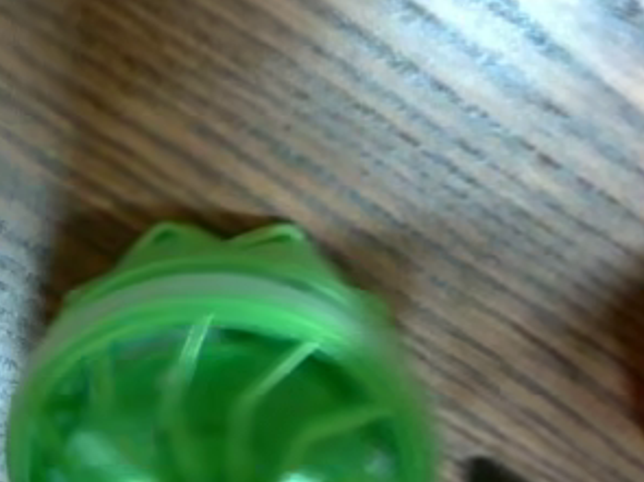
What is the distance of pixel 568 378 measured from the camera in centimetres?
11.1

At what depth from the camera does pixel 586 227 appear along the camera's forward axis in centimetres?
10.2

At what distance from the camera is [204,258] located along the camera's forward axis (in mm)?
87

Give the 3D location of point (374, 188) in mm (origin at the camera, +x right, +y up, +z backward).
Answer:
(7, 7, -97)

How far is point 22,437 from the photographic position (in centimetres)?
8.0

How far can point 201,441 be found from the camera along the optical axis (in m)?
0.081

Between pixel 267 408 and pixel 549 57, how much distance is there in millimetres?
56

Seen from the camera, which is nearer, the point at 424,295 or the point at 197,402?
the point at 197,402

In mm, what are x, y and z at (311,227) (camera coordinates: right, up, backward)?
(-2, 2, -98)

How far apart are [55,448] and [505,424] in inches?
2.63

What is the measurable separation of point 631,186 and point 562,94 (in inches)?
0.65

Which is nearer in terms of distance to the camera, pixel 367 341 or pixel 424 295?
pixel 367 341

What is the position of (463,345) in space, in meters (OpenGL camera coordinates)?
(0.020, -0.015, -0.107)

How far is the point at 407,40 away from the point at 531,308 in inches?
1.67

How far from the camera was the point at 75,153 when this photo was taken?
0.296ft

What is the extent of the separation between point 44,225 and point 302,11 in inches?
1.75

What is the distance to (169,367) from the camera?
81mm

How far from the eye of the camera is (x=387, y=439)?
87mm

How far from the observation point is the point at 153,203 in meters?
0.094
